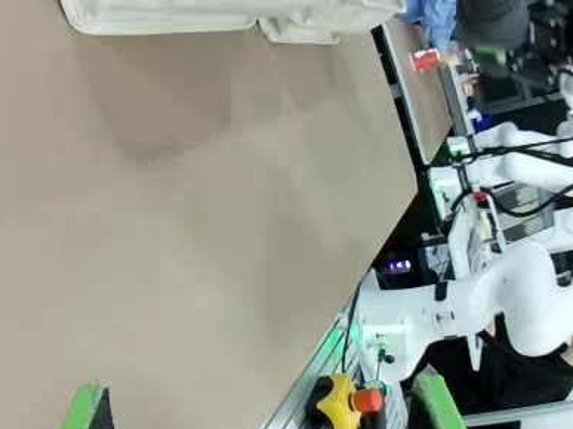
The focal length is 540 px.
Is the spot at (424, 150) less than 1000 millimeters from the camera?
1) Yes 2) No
2)
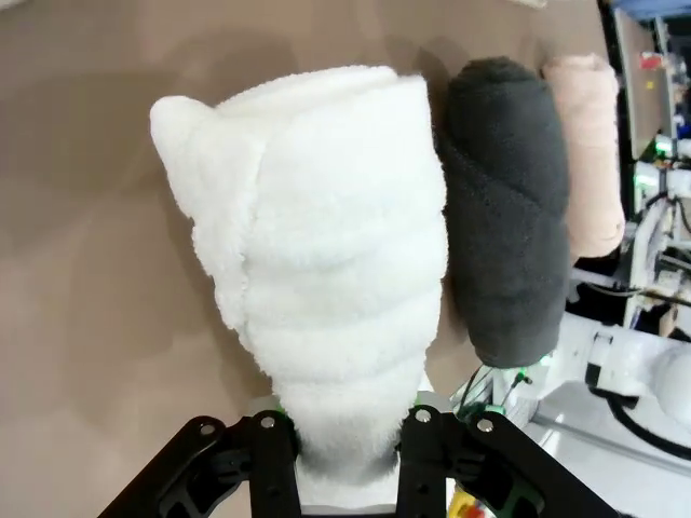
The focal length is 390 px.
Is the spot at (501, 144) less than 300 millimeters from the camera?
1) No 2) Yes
2)
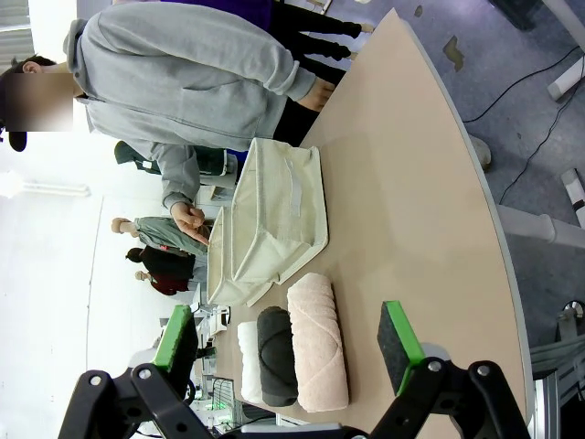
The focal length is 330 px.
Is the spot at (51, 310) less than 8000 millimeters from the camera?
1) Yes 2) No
1)
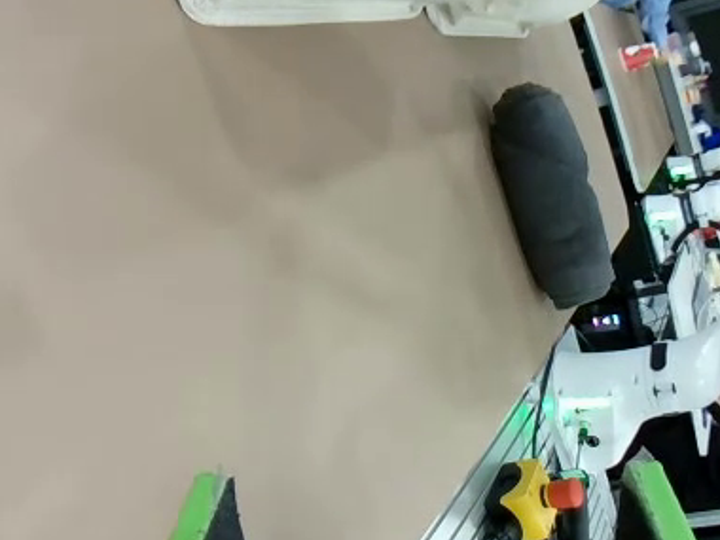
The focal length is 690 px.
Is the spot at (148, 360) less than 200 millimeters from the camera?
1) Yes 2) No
2)
